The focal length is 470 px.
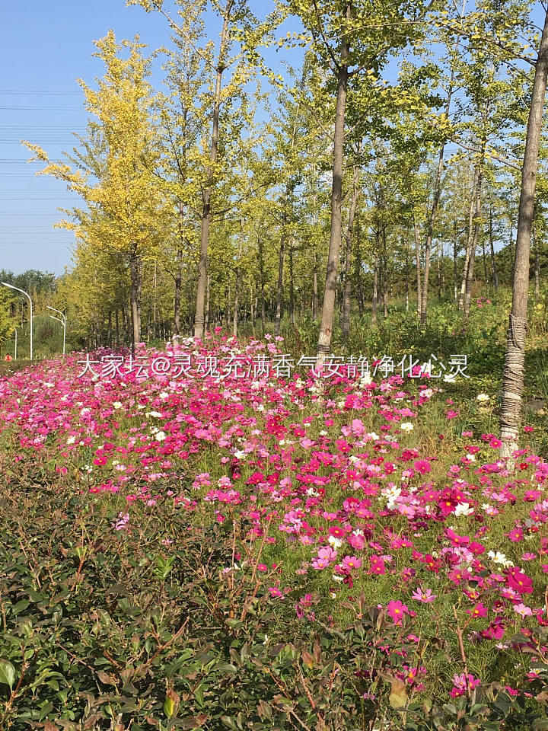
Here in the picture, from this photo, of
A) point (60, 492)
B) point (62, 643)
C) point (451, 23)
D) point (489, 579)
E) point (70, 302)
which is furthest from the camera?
point (70, 302)

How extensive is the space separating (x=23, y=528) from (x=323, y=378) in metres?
5.38

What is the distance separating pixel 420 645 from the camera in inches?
91.1

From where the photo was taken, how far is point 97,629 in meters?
1.79

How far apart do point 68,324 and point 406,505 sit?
204 feet

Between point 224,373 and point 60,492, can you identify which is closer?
point 60,492

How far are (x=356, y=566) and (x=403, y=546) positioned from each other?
1.73 feet

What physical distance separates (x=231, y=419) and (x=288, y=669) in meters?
4.58

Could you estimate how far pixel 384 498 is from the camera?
425cm

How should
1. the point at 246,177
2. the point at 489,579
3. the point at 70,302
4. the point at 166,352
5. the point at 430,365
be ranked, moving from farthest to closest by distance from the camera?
the point at 70,302, the point at 246,177, the point at 166,352, the point at 430,365, the point at 489,579

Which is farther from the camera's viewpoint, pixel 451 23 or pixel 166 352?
pixel 166 352

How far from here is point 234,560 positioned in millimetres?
2623

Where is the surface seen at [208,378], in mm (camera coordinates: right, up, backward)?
(-1062, -217, -7754)

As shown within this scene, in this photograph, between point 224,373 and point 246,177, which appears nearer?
point 224,373

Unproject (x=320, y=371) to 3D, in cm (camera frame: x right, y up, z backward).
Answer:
(74, -9, -762)

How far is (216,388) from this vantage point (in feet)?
23.7

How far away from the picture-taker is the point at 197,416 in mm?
6340

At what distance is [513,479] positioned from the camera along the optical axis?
4453 millimetres

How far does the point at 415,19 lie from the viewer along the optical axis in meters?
7.52

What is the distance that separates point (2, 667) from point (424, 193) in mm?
18417

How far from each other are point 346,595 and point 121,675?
1.99m

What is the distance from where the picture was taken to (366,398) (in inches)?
248

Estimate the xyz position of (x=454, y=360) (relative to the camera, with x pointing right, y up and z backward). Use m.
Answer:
(3.43, 0.09, -9.05)
